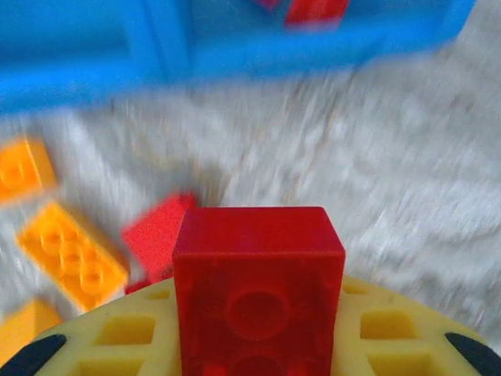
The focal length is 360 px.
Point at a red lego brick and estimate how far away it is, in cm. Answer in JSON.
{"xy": [260, 269], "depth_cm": 6.0}
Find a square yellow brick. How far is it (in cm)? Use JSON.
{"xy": [15, 169], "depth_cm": 21.1}
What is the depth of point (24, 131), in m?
0.23
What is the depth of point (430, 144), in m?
0.24
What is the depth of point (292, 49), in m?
0.18
